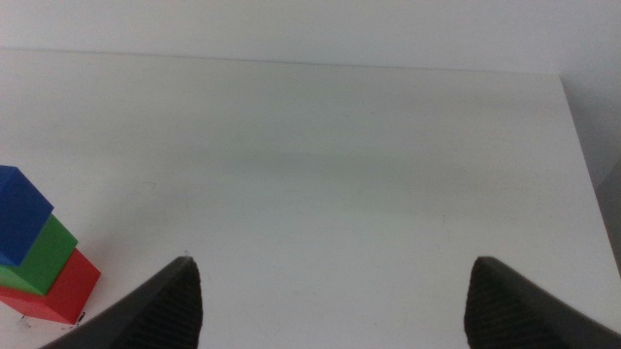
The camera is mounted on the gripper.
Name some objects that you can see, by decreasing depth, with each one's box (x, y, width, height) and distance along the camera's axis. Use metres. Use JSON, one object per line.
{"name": "red block", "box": [0, 249, 100, 75], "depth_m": 0.364}
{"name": "green block", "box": [0, 215, 78, 81], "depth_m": 0.342}

